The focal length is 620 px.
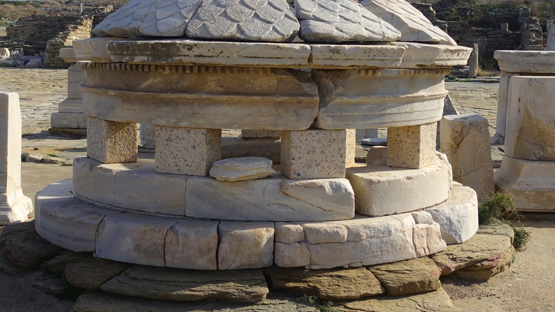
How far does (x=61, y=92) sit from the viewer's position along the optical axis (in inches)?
626

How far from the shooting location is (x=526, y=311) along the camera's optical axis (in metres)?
3.83

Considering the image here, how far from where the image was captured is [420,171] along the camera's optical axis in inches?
169

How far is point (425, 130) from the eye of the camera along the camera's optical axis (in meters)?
4.49

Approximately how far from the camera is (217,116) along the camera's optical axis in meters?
3.82

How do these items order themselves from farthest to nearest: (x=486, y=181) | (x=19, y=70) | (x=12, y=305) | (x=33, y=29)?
(x=33, y=29) > (x=19, y=70) > (x=486, y=181) > (x=12, y=305)

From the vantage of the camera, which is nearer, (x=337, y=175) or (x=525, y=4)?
(x=337, y=175)

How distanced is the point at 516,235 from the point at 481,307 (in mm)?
1342

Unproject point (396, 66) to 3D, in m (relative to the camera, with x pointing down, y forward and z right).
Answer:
(-0.57, 3.94, 0.75)

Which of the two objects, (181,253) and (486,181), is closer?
(181,253)

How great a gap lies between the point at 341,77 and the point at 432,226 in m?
1.16

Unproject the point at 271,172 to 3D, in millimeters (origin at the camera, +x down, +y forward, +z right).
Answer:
(102, 3936, -39)

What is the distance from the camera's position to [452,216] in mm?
4293

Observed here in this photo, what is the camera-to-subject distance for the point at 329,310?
11.3ft

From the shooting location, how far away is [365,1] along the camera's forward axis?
15.3 feet

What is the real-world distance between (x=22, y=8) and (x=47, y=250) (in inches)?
2088

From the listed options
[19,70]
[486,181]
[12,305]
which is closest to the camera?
[12,305]

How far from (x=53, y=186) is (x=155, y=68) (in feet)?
5.14

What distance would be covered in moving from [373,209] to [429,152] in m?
0.82

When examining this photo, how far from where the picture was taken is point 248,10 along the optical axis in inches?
153

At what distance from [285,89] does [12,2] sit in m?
59.7

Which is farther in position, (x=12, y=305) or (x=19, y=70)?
(x=19, y=70)

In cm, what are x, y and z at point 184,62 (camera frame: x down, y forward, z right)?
(-55, 360, -54)
